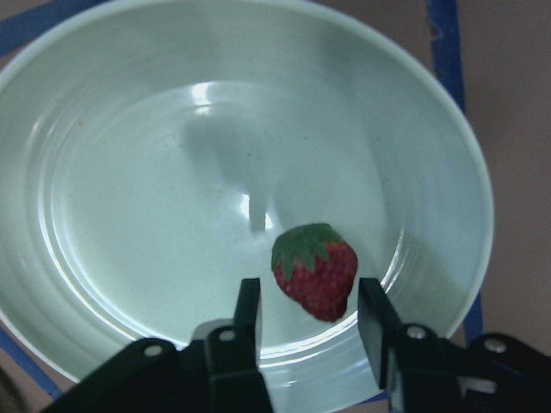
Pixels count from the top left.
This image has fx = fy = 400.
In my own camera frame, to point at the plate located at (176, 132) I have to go up.
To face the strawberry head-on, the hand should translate 0.001 m right and 0.017 m up.
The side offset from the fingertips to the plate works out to 0.050 m left.
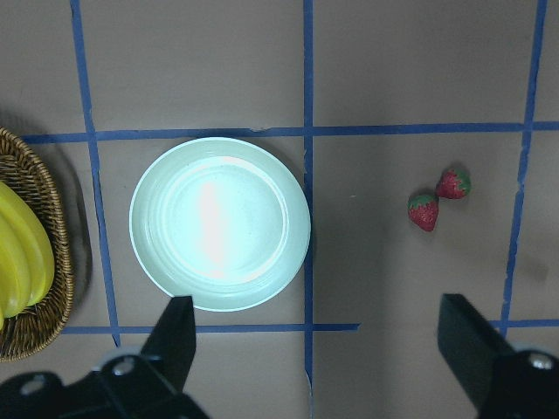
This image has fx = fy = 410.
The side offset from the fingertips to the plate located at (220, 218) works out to 0.093 m left.
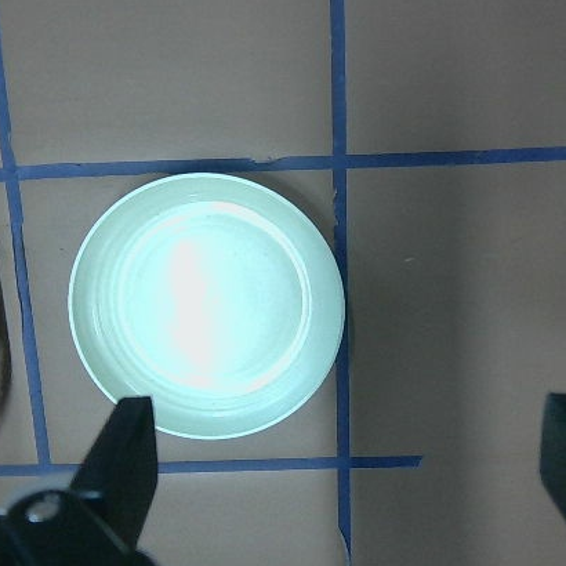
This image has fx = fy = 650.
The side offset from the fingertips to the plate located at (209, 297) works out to 0.087 m left.
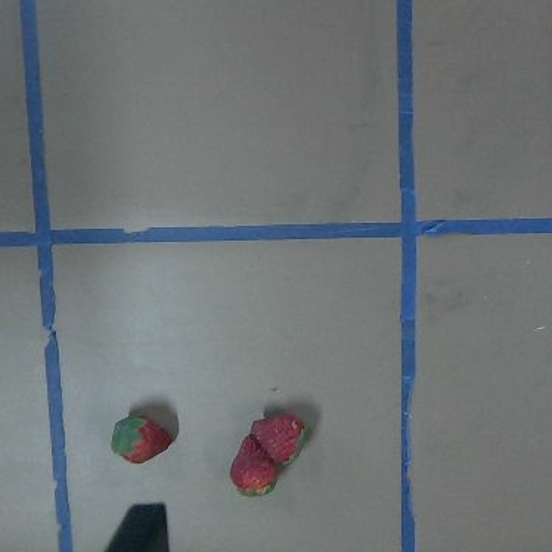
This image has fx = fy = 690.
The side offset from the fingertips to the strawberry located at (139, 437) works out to 0.134 m left.
